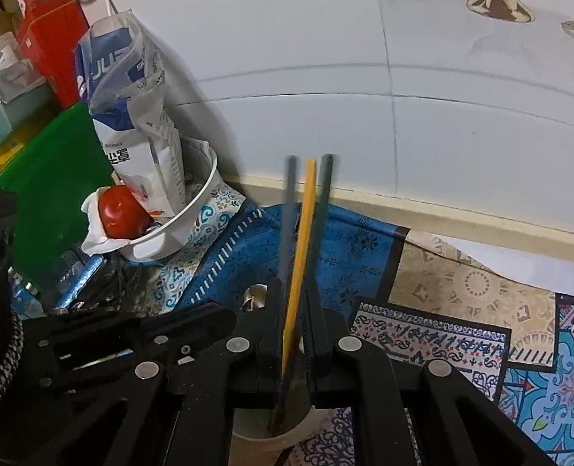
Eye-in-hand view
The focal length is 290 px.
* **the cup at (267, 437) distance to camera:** 6.2 in
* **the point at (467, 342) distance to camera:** 9.2 in
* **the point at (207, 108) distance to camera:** 13.7 in
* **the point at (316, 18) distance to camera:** 7.8 in
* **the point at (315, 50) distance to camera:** 8.9 in
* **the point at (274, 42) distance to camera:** 9.3 in
